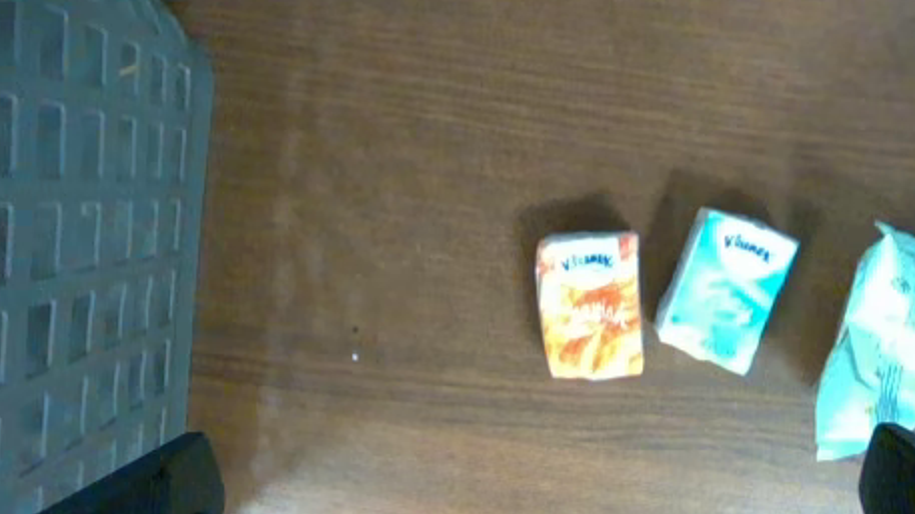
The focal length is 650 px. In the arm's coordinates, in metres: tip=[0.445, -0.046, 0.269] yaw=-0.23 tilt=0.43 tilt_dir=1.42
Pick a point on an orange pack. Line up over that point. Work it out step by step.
Orange pack: at (587, 263)
Going straight down, the gripper lands at: (563, 288)
Gap right in the picture ≈ 0.012 m
Gap up in the picture ≈ 0.014 m
Picture right, in the arm's axes = (cos(yaw), sin(yaw)) = (cos(-0.23), sin(-0.23)) = (0.974, -0.228)
Picture up, in the arm's axes = (-sin(yaw), cos(yaw)) = (0.228, 0.974)
Move = gap right · picture right + gap up · picture up = 0.012 · (0.974, -0.228) + 0.014 · (0.228, 0.974) = (0.015, 0.011) m
Goal = tip + move = (0.445, -0.046) + (0.015, 0.011) = (0.460, -0.035) m
Distance to move = √(0.015² + 0.011²) = 0.019 m
Lined up before moving (within 0.02 m)? 0.019 < 0.02, so yes
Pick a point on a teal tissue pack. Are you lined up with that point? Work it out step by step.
Teal tissue pack: at (737, 255)
Going straight down, the gripper lands at: (563, 288)
Gap right in the picture ≈ 0.090 m
Gap up in the picture ≈ 0.019 m
Picture right, in the arm's axes = (cos(yaw), sin(yaw)) = (cos(-0.23), sin(-0.23)) = (0.974, -0.228)
Picture up, in the arm's axes = (-sin(yaw), cos(yaw)) = (0.228, 0.974)
Move = gap right · picture right + gap up · picture up = 0.090 · (0.974, -0.228) + 0.019 · (0.228, 0.974) = (0.092, -0.002) m
Goal = tip + move = (0.445, -0.046) + (0.092, -0.002) = (0.537, -0.048) m
Distance to move = √(0.092² + (-0.002)²) = 0.092 m
Lined up (within 0.02 m)? 0.092 ≥ 0.02, so no
